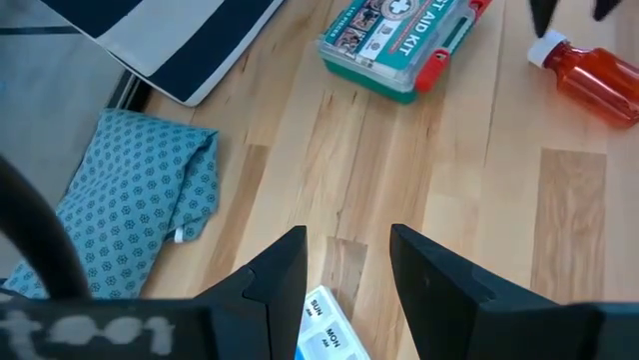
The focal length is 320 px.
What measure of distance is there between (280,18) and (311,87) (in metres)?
0.133

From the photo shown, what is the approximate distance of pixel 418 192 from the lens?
30.4cm

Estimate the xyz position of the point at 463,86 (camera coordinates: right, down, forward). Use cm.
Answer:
(14.4, -9.8, 32.6)

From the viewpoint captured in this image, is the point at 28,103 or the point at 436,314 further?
the point at 28,103

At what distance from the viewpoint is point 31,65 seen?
2.292m

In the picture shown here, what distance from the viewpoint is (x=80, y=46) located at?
2.196 metres

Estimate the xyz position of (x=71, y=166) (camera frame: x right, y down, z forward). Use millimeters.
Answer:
(-1387, -93, 1772)

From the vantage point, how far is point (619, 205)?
0.252m

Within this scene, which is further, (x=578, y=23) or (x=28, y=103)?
(x=28, y=103)

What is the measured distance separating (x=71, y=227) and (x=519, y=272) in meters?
0.433

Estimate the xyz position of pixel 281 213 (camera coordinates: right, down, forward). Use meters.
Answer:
(-0.042, 0.032, 0.339)

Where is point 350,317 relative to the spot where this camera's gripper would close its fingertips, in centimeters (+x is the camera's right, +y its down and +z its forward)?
(1.6, 9.9, 17.4)

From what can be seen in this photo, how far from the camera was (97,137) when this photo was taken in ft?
1.284

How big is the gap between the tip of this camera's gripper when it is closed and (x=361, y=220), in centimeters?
20.4

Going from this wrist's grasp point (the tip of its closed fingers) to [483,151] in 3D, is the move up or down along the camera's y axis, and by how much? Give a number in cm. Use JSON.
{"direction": "up", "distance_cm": 4.8}

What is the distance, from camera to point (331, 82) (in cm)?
37.7

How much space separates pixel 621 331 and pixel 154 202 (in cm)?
36.2

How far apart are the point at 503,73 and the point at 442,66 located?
0.068m

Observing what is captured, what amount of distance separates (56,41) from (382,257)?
119.39 inches

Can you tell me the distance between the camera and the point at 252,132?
387 mm

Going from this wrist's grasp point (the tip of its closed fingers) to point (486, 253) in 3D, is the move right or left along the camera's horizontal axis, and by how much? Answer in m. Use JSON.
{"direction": "right", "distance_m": 0.128}

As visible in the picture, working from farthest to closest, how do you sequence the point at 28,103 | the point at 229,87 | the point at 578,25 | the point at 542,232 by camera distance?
the point at 28,103, the point at 229,87, the point at 578,25, the point at 542,232

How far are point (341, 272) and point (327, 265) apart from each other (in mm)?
15

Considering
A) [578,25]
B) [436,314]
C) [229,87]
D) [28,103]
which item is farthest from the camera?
[28,103]

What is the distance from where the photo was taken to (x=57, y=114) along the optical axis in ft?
6.516

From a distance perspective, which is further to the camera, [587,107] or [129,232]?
[129,232]

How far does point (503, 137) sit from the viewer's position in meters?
0.297
